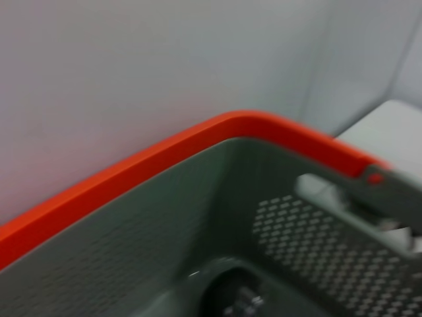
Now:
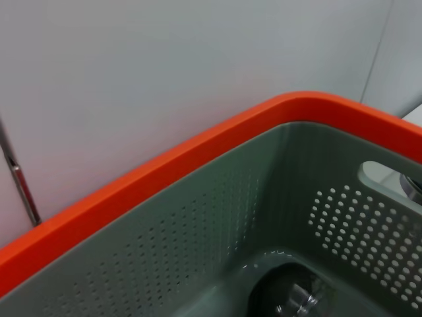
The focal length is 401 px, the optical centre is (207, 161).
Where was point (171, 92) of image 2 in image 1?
[129, 106]
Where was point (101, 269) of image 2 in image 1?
[57, 273]
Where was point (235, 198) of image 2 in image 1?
[187, 207]
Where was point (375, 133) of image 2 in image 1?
[312, 149]
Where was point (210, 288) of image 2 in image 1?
[162, 293]
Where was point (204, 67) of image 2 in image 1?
[160, 84]
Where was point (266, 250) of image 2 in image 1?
[215, 257]
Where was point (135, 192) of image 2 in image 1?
[92, 199]
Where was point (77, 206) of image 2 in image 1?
[36, 212]
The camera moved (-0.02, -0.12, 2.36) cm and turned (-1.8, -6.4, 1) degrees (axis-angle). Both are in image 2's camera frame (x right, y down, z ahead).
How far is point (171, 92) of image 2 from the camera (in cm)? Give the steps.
Same point in image 1: (129, 106)
Lens distortion: small
Corrected for the turn = (129, 106) rotated by (1.8, 6.4, -1) degrees = (173, 95)
Parallax in y = 95 − 92 = 3 px, too small to triangulate
Depth ≈ 26.3 cm
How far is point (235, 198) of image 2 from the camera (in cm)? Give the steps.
Same point in image 1: (187, 207)
Lens distortion: small
Corrected for the turn = (187, 207) rotated by (1.8, 6.4, -1) degrees = (233, 194)
Parallax in y = 194 − 198 = -4 px, too small to triangulate
Depth ≈ 33.9 cm
